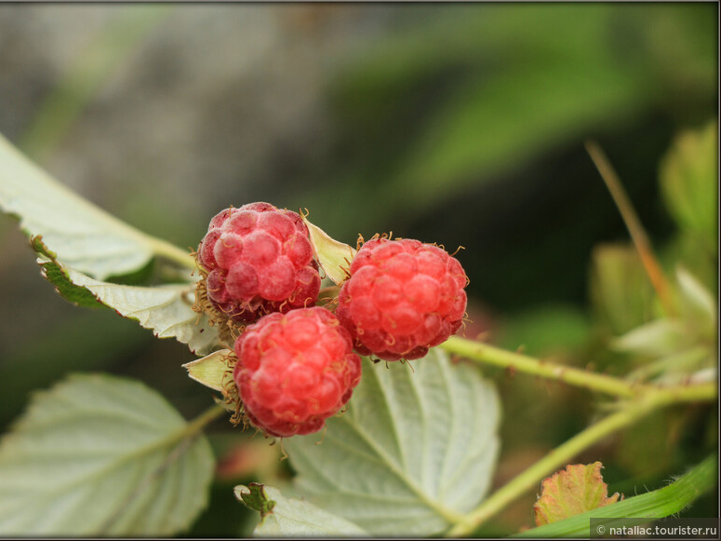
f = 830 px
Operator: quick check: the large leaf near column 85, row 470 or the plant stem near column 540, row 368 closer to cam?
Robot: the plant stem
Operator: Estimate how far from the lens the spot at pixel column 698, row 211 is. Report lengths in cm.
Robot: around 13.5 cm
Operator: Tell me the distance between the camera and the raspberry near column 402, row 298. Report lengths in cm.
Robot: around 8.2 cm
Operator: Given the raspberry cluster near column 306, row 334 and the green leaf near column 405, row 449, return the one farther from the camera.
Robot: the green leaf
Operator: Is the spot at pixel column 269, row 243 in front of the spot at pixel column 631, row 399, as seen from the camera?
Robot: yes
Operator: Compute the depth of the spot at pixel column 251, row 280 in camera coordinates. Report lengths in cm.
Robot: around 8.5 cm
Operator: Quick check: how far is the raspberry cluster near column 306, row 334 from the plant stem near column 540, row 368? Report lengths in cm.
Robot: around 3.5 cm
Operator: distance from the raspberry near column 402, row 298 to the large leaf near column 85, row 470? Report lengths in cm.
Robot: around 6.6 cm
